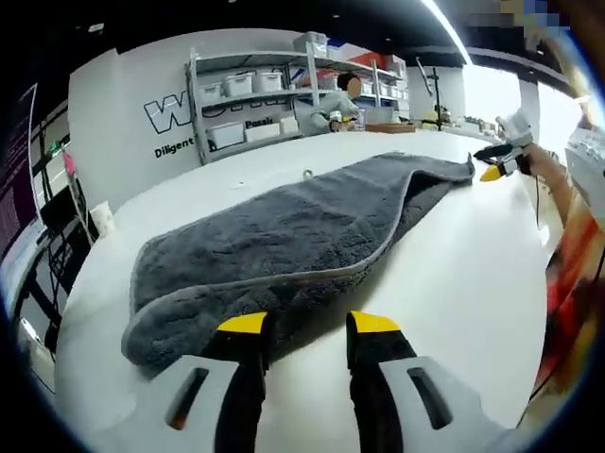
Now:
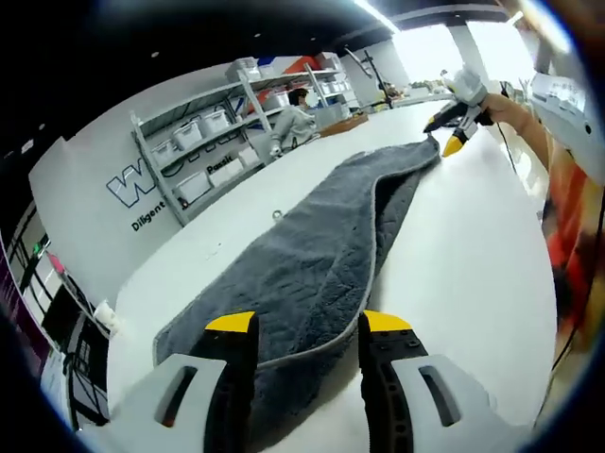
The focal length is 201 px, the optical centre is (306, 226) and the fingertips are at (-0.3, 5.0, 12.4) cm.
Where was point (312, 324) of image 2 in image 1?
[322, 258]
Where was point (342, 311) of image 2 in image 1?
[354, 257]
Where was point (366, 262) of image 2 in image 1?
[387, 227]
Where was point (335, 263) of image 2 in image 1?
[357, 219]
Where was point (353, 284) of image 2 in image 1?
[370, 239]
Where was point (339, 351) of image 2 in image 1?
[342, 284]
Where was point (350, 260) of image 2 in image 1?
[373, 219]
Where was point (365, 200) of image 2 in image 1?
[398, 183]
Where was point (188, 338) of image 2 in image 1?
[182, 250]
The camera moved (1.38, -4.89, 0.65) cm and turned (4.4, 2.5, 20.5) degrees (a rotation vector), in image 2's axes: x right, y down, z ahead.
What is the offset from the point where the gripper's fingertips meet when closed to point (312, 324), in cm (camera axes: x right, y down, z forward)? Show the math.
Same point in image 1: (322, 258)
Lens distortion: too large to triangulate
Depth ≈ 16.8 cm
Right of the camera ≈ 0.6 cm
Down from the camera ≈ 9.0 cm
Offset = (right, down, depth) - fingertips = (0.6, 9.0, 16.8) - (-0.3, 5.0, 12.4) = (0.9, 4.0, 4.4) cm
Between the fingers? no
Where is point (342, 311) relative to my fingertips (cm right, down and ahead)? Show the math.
Same point in image 1: (354, 257)
Lens distortion: too large to triangulate
Depth ≈ 16.3 cm
Right of the camera ≈ 3.2 cm
Down from the camera ≈ 7.6 cm
Offset = (right, down, depth) - fingertips = (3.2, 7.6, 16.3) - (-0.3, 5.0, 12.4) = (3.5, 2.6, 3.9) cm
Between the fingers? no
